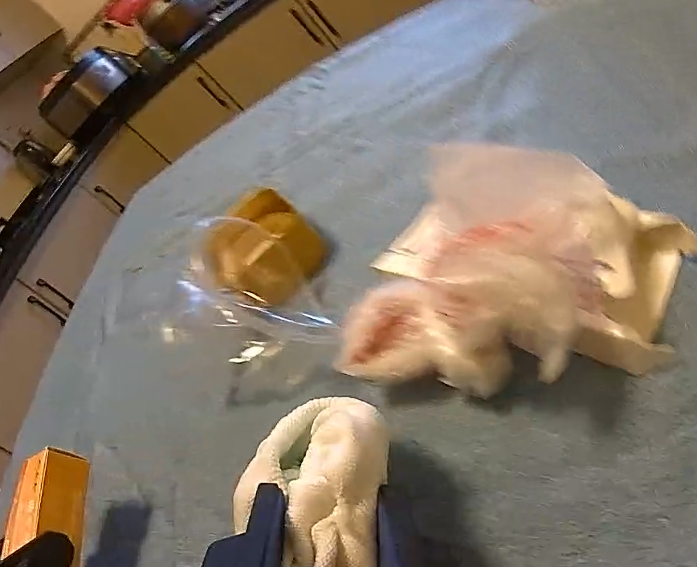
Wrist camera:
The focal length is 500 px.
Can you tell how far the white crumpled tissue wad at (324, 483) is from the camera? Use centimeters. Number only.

10.9

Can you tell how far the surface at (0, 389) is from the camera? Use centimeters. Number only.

87.8

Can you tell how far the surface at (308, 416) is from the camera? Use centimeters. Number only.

13.6

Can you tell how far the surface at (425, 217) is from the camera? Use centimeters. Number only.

21.9

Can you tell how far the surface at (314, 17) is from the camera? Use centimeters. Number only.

128.9

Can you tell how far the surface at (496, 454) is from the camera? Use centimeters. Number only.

14.3

